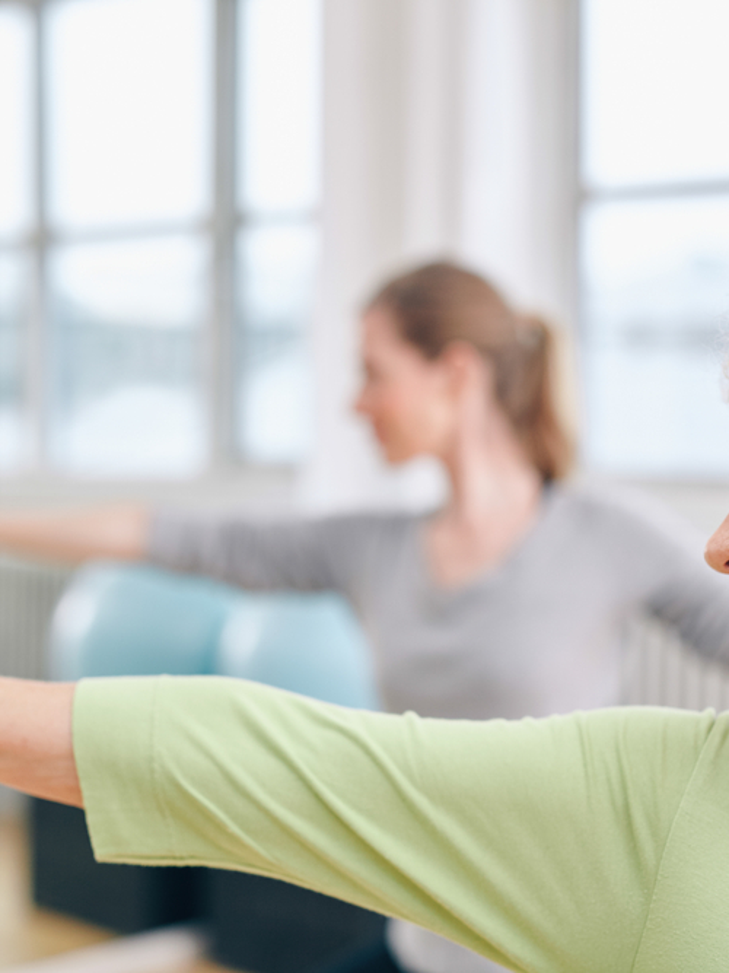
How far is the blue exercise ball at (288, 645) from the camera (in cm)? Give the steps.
Edge pixels: (221, 630), (374, 669)
Real size ≈ 36.2 cm
Size in pixels = √((374 - 221)² + (669 - 630)²) = 158 px
Focal length ≈ 1200 px
Distance from the camera = focal length · real size / size in pixels = 1200 · 36.2 / 158 = 274.9 cm
